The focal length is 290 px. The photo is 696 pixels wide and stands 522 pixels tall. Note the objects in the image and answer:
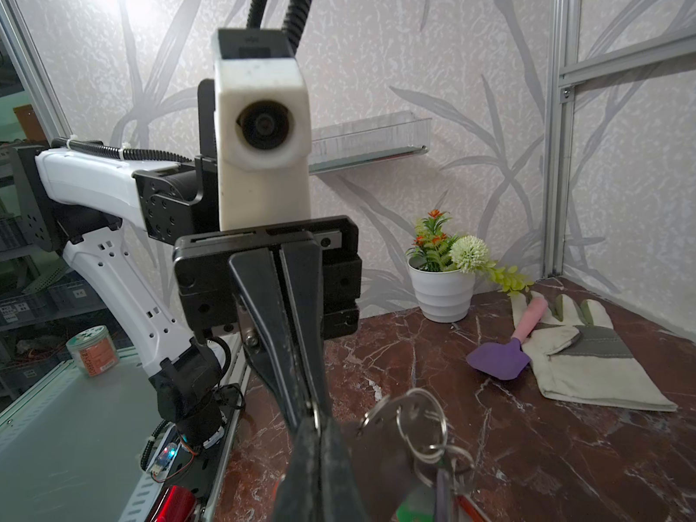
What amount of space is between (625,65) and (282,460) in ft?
2.54

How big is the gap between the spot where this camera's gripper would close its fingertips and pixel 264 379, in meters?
0.05

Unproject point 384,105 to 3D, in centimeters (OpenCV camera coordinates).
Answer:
(7.3, -30.7, 63.8)

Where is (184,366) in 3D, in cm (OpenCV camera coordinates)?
(-22.7, 13.6, 38.2)

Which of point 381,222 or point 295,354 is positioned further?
point 381,222

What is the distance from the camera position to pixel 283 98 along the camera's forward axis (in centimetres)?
10.4

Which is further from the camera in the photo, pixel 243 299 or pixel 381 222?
pixel 381 222

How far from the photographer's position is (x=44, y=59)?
1.707 feet

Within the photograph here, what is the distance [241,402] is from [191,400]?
138mm

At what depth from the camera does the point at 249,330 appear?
156 mm

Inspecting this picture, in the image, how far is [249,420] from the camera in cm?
46.9

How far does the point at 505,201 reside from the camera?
73.5cm

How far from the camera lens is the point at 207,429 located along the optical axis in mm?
416

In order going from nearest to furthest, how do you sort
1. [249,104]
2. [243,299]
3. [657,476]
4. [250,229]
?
[249,104], [243,299], [250,229], [657,476]

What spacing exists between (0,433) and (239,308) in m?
0.80

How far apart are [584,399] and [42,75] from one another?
1.06 m

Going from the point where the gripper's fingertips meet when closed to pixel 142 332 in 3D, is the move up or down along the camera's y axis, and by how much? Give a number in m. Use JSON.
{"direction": "down", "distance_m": 0.037}

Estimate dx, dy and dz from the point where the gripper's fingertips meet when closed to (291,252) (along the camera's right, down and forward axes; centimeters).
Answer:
(-1.6, -5.5, 4.7)

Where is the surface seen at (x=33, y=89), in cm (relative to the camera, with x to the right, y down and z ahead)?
(-62.2, -31.9, 51.6)

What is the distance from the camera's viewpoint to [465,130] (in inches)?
26.59

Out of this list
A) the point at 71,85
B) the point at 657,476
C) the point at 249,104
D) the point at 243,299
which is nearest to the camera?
the point at 249,104

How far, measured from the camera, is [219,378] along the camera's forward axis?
42.2cm

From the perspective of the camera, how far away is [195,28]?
545 millimetres

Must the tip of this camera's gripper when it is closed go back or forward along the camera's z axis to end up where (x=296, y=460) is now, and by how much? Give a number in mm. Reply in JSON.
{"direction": "back", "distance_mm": 21}

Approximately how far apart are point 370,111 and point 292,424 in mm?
646

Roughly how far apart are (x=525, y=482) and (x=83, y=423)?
72.2cm

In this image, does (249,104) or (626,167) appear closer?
(249,104)
